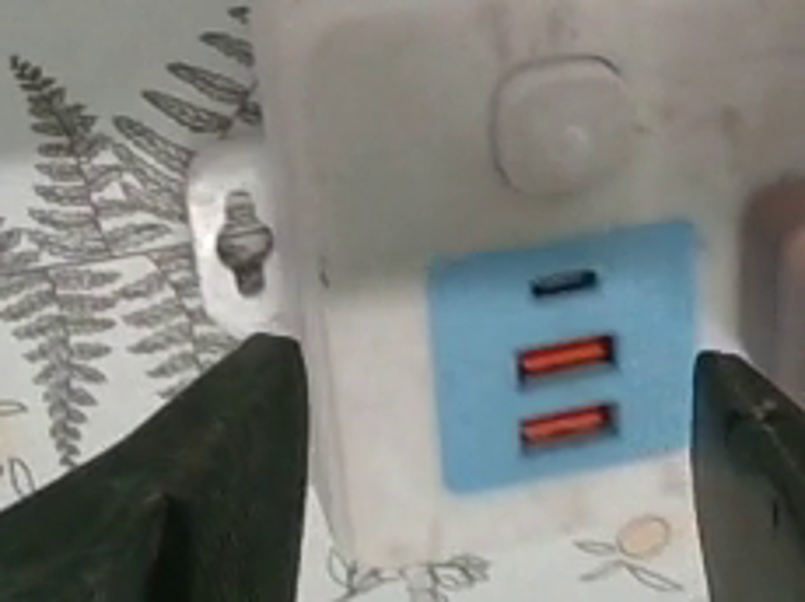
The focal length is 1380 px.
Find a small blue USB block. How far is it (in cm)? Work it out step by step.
Pixel: (561, 337)
Endpoints: (434, 378), (697, 338)
Apparent size = √((697 − 434)² + (378 − 338)²) = 266 px
Physical size ≈ 3.3 cm
Depth = focal length × physical size / apparent size = 1380 × 3.3 / 266 = 17.1 cm
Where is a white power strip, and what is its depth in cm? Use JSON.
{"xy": [523, 110], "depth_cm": 15.2}
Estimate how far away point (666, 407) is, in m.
0.175
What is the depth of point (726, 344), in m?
0.173
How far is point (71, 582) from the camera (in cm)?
8.2
